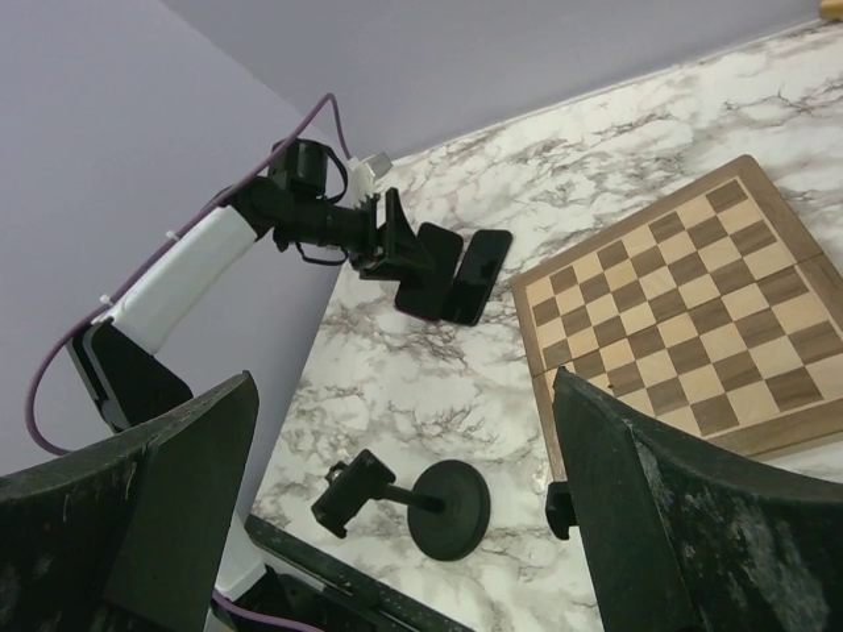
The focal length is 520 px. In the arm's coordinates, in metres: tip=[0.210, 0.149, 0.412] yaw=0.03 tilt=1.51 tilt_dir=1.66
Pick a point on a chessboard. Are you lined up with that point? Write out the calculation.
Chessboard: at (698, 310)
Spot straight below the gripper: (741, 569)
Gap right in the picture ≈ 0.041 m, after correcting for the viewing angle (in raw pixels, the point is left of the landing spot)
Gap up in the picture ≈ 0.216 m
Picture right, in the arm's axes = (cos(yaw), sin(yaw)) = (cos(0.03), sin(0.03)) = (1.000, 0.030)
Picture up, in the arm's axes = (-sin(yaw), cos(yaw)) = (-0.030, 1.000)
Move = gap right × picture right + gap up × picture up = 0.041 × (1.000, 0.030) + 0.216 × (-0.030, 1.000) = (0.035, 0.217) m
Goal = tip + move = (0.210, 0.149) + (0.035, 0.217) = (0.245, 0.366) m
Distance to move = √(0.035² + 0.217²) = 0.220 m
Lined up (within 0.02 m)? 0.220 ≥ 0.02, so no
